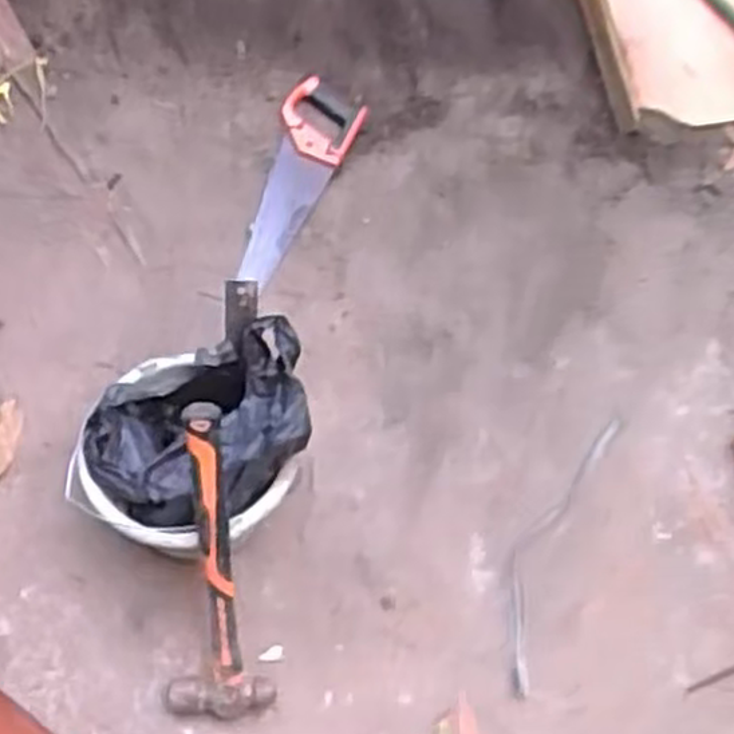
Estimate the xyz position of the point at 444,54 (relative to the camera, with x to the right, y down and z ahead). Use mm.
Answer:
(122, -502, 1601)

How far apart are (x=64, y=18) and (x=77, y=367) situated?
708mm

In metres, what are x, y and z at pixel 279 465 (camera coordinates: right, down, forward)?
(-0.097, 0.109, 1.082)

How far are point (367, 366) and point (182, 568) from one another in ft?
1.236

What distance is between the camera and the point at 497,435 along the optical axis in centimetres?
132.4

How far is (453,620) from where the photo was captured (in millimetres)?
1192

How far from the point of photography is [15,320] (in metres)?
1.381

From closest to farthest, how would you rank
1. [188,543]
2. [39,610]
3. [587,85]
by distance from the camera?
1. [188,543]
2. [39,610]
3. [587,85]

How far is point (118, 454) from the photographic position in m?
1.096

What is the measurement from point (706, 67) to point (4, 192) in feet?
3.687

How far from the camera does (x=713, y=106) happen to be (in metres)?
1.595

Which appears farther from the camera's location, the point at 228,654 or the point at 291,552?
the point at 291,552

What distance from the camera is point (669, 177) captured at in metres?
1.554

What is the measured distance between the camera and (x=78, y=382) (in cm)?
132.6

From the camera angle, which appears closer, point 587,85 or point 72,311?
point 72,311

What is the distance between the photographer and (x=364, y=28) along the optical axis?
5.370 ft

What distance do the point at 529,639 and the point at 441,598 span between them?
113mm

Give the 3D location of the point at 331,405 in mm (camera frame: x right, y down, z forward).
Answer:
(-49, 52, 1331)

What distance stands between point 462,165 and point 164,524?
81.2 cm

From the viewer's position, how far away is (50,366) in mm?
1348

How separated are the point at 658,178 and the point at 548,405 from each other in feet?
1.473

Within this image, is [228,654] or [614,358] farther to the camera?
[614,358]

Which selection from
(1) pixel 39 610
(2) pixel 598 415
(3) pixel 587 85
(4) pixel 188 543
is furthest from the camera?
(3) pixel 587 85
